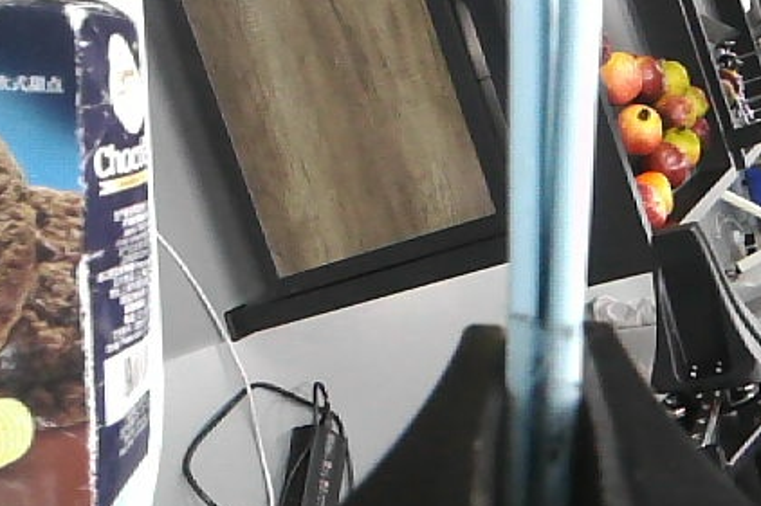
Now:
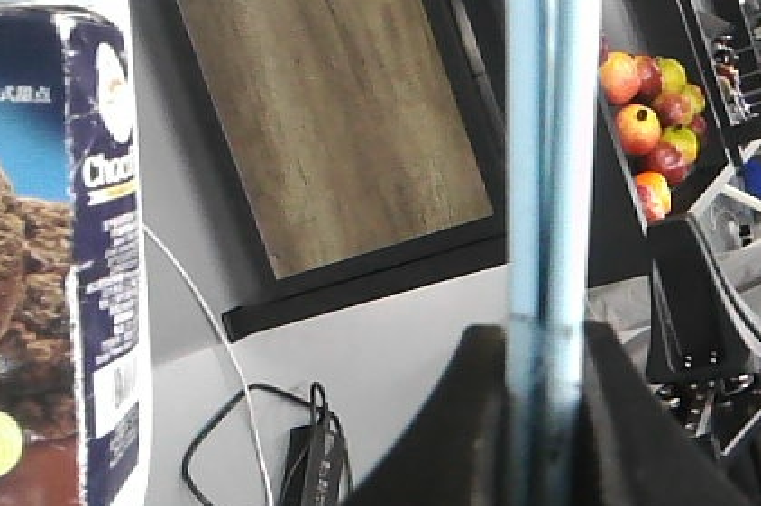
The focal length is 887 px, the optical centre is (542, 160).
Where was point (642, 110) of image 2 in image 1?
[645, 110]
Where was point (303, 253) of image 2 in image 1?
[306, 251]
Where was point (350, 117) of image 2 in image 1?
[353, 116]
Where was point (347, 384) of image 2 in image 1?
[348, 384]
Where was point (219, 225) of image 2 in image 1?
[222, 224]
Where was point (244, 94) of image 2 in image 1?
[248, 93]
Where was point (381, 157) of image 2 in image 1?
[383, 156]
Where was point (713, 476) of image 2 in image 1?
on the gripper
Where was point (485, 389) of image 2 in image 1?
on the gripper
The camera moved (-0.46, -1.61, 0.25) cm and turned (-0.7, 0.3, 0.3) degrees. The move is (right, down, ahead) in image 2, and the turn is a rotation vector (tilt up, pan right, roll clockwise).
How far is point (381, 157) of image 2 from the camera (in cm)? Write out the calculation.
Same point in image 1: (383, 156)
Lens distortion: small
Corrected for the turn = (383, 156) rotated by (0.7, -0.3, -0.3) degrees = (378, 146)
Parallax in y = 146 - 157 = -11 px
Pixels from centre = 146 - 160 = -14 px
Depth = (focal length × move down - pixels from centre × move ahead) / parallax = (887 × (-1.61) - (-14) × 0.25) / (-11) = (-1428.07 - (-3.5)) / (-11) = -1424.57 / (-11) = 129.5 cm
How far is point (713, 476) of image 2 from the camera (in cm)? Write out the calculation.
Same point in image 1: it moves with the camera, so can't triangulate
Depth by eye ≈ 8.2 cm
